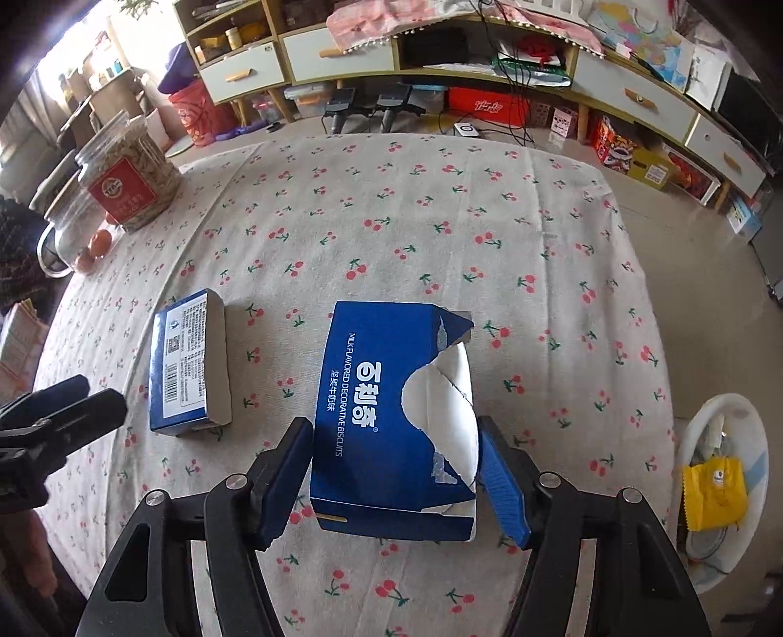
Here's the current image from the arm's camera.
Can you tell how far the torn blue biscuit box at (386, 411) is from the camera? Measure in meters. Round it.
0.11 meters

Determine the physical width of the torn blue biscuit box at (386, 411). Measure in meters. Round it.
0.06 meters

